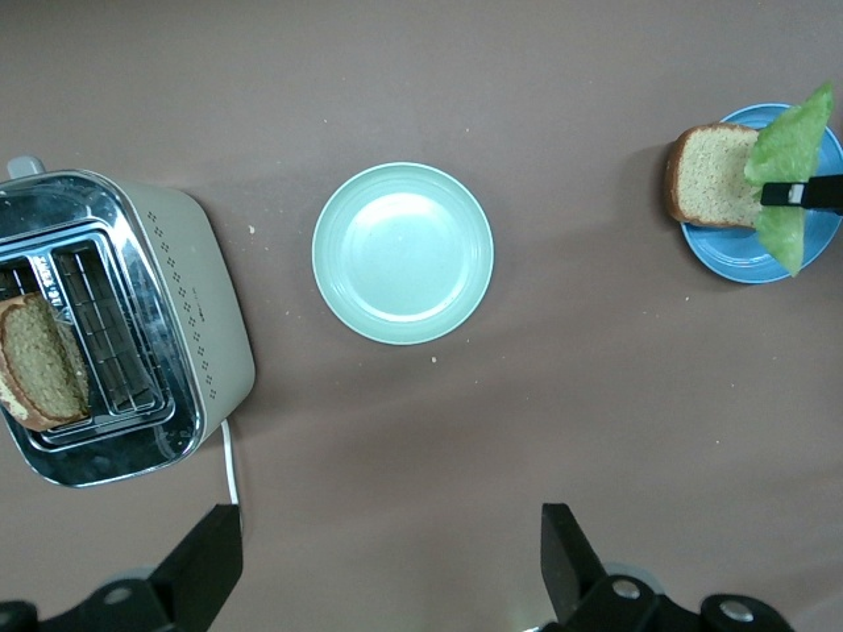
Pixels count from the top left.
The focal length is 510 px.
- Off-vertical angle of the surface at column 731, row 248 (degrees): 84
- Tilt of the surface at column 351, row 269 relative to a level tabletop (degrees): 7
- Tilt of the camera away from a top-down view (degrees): 9
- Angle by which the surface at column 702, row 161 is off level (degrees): 12
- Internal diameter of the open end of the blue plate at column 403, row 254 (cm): 18.6
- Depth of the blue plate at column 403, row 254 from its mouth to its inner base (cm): 1.6
